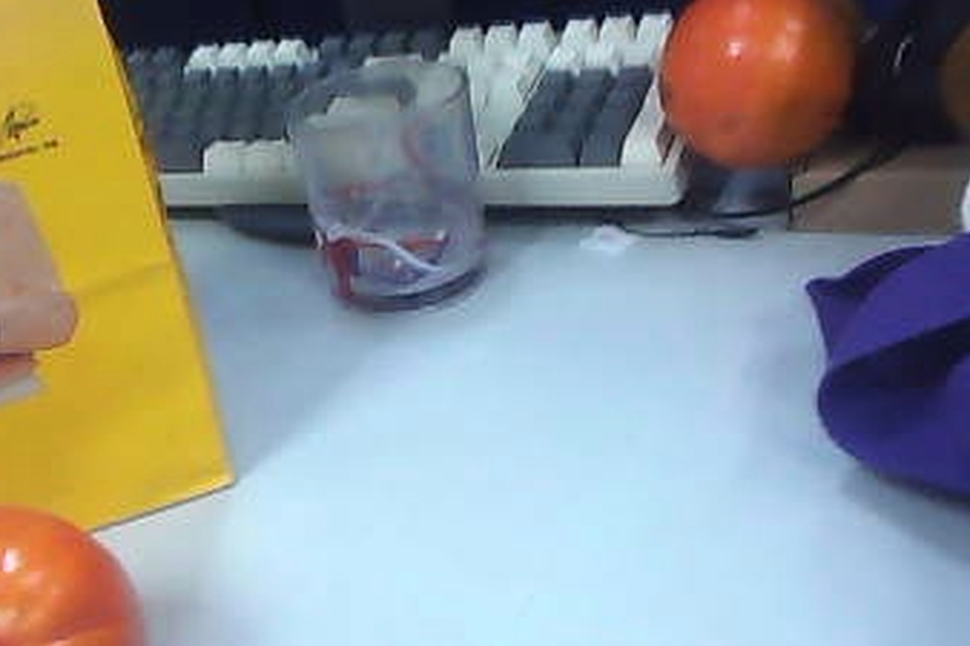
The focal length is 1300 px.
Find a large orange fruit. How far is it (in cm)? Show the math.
Position in the image: (759, 67)
Opposite edges: (661, 71), (850, 71)
Apparent span = 850 - 661 = 189 px
Physical span ≈ 7.5 cm
Distance from the camera = focal length · physical span / apparent span = 1300 · 7.5 / 189 = 51.6 cm
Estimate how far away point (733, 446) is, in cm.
44.1
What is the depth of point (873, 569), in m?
0.378
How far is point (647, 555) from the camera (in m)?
0.401
